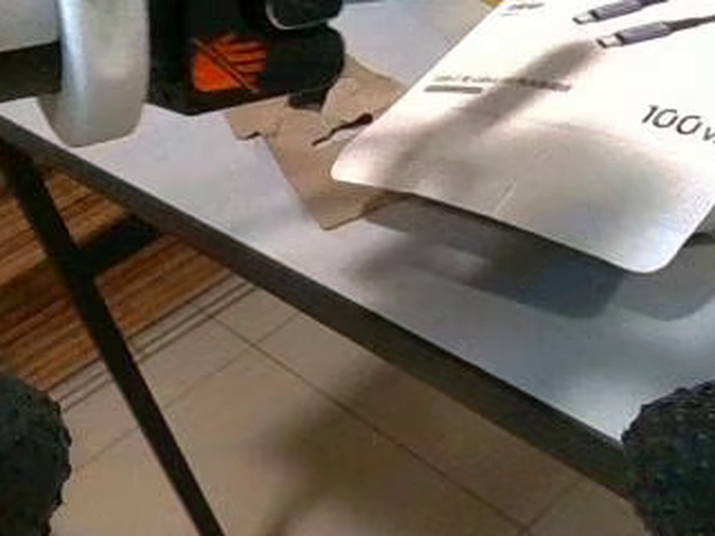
Guess how far the point at (626, 403) is from the lens. Tell me briefly.

About 7.1 in from the camera.

Can you estimate how far the point at (443, 226) is from the point at (441, 99)? Tell me briefly.

~1.4 in

Looking at this photo, what's the depth of the point at (443, 226)? Tell me briefly.

Maybe 9.7 in.

Would you say the point at (544, 92) is behind the point at (300, 12), depth-wise, from the camera's view? (Y/N)

Y

In terms of distance to the camera, which is greater: the point at (258, 233) or the point at (608, 356)? Tell me briefly.

The farther one is the point at (258, 233).

Kindly provide the distance between the point at (626, 403) and the point at (300, 12). Tell me briefly.

Roughly 4.1 in.

